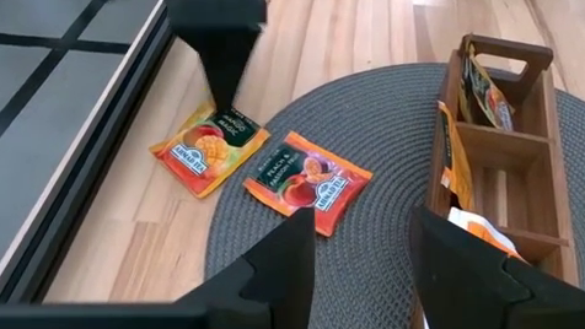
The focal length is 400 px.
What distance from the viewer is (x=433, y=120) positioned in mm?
333

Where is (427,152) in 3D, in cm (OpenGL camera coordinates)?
(10.9, 1.0, -31.3)

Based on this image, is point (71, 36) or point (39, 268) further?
point (71, 36)

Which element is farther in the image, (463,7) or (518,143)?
(463,7)

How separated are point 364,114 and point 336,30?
4.89 inches

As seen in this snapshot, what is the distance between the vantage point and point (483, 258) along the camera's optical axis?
7.0cm

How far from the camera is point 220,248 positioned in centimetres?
27.3

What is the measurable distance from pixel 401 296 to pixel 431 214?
0.563 feet

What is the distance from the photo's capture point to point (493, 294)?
0.060m

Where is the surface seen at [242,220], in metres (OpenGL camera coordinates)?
(-0.034, -0.039, -0.286)

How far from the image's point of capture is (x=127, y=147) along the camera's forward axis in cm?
33.3

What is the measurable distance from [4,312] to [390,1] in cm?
47.0

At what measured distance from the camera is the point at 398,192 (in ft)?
0.961

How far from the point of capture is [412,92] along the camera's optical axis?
353mm

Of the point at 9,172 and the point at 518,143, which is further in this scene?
the point at 9,172

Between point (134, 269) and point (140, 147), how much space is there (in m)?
0.105

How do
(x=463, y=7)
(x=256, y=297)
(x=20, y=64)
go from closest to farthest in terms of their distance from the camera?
1. (x=256, y=297)
2. (x=463, y=7)
3. (x=20, y=64)

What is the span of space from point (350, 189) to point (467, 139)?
9.1cm

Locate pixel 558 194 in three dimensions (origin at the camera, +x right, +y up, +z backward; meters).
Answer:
(0.164, -0.019, -0.231)

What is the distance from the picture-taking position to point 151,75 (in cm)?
37.5

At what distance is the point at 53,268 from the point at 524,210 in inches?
12.55

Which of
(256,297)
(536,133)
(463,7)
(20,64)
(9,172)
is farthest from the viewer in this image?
(20,64)

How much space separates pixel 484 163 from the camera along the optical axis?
0.290m
